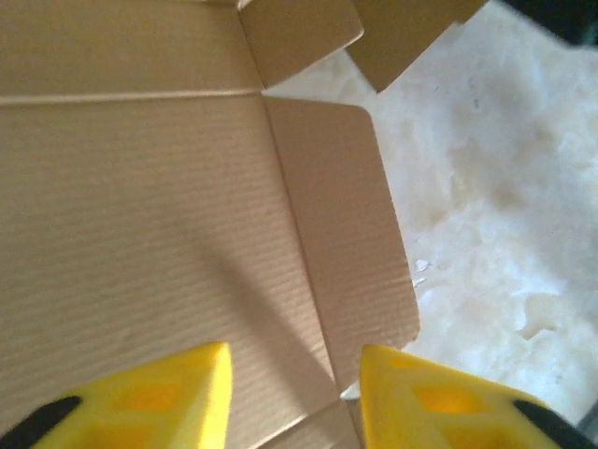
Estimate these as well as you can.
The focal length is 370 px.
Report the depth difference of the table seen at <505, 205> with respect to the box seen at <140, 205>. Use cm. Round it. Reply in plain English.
The additional distance from the camera to the table seen at <505, 205>, beyond the box seen at <140, 205>, is 8 cm.
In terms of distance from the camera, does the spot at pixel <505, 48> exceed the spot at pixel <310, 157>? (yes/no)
yes
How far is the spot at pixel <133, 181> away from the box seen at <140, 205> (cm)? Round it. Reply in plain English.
A straight line from the spot at pixel <133, 181> to the box seen at <140, 205> would be 1 cm long.
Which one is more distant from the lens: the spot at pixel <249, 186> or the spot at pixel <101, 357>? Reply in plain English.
Comparing the spot at pixel <101, 357> and the spot at pixel <249, 186>, the more distant object is the spot at pixel <249, 186>.
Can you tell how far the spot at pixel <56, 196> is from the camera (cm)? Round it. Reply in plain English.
The spot at pixel <56, 196> has a depth from the camera of 15 cm.
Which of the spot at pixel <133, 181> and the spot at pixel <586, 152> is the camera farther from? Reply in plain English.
Of the spot at pixel <133, 181> and the spot at pixel <586, 152>, the camera is farther from the spot at pixel <586, 152>.
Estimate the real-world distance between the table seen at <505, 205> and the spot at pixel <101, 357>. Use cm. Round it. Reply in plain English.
Measured in 3D, the distance from the table seen at <505, 205> to the spot at pixel <101, 357> is 25 cm.
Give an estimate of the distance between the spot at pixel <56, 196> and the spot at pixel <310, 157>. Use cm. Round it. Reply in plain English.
The real-world distance between the spot at pixel <56, 196> and the spot at pixel <310, 157> is approximately 12 cm.
